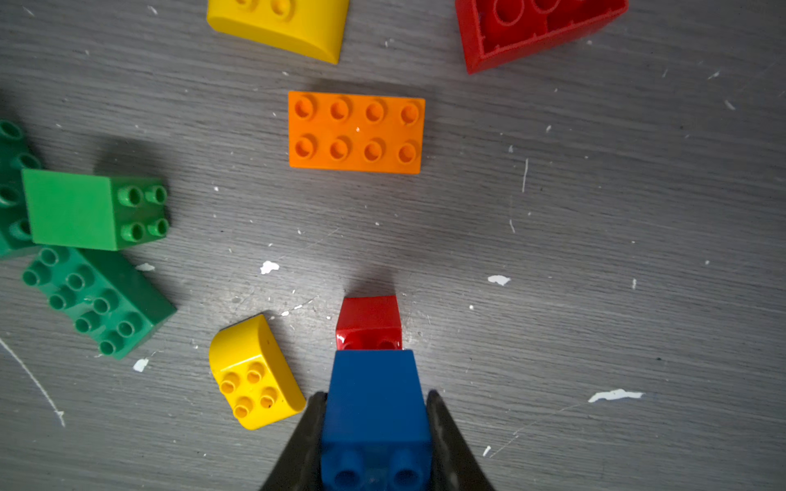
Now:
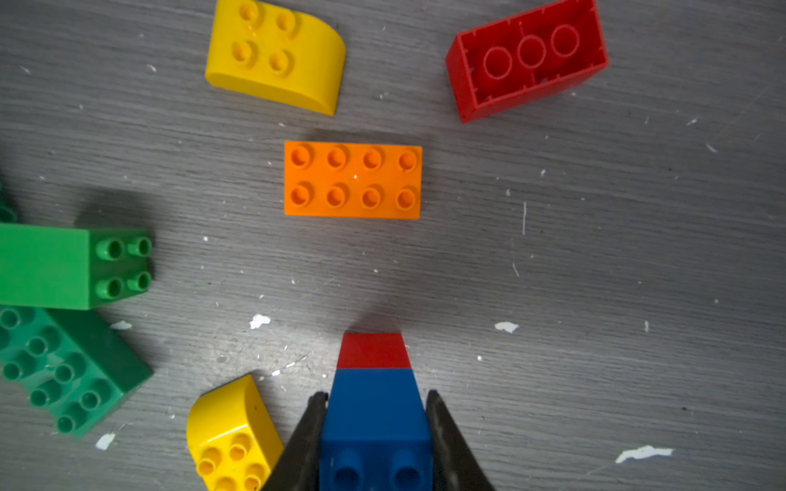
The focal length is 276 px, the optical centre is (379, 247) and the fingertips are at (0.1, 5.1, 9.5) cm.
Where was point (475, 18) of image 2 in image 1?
out of view
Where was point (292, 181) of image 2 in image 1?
[296, 133]
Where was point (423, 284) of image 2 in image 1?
[422, 238]
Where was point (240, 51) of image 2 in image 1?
out of view
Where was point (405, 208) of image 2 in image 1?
[406, 163]
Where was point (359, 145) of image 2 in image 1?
[361, 97]
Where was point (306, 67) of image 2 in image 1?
[308, 10]
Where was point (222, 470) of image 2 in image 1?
[241, 390]
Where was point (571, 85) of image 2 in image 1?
[587, 33]
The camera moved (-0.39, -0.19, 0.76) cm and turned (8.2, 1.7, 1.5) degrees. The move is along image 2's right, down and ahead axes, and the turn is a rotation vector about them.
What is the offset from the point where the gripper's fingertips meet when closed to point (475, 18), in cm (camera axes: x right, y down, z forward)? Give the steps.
Same point in image 1: out of view, so can't triangulate
Depth ≈ 13.8 cm
Right of the camera ≈ 4.9 cm
Down from the camera ≈ -10.8 cm
Offset = (right, down, depth) - fingertips = (4.9, -10.8, 13.8) - (0.1, 5.1, 9.5) = (4.8, -15.9, 4.3) cm
Between the fingers? no
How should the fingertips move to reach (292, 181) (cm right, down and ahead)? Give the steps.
Same point in image 1: (296, 133)
Lens distortion: small
With the camera's turn undone = (296, 133) rotated by (-8.2, -1.7, -1.5) degrees = (289, 178)
Parallax in x = 289 - 292 = -3 px, too small to triangulate
Depth ≈ 12.1 cm
Right of the camera ≈ -3.8 cm
Down from the camera ≈ -2.7 cm
Offset = (right, down, depth) - fingertips = (-3.8, -2.7, 12.1) - (0.1, 5.1, 9.5) = (-3.9, -7.8, 2.6) cm
Between the fingers? no
